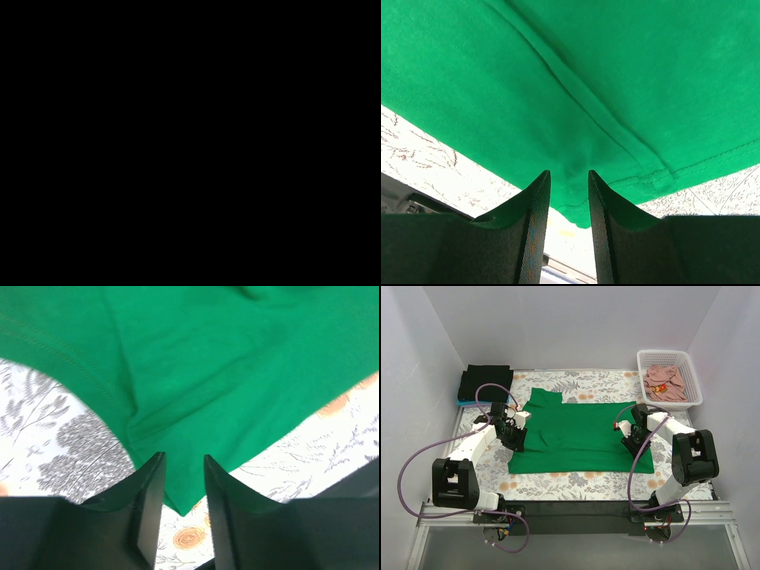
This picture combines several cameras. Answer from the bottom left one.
Determine how far the end effector tips are from the green t-shirt located at column 225, row 374. (Unit: inches) Round it. Say it as you would aloud.
three inches
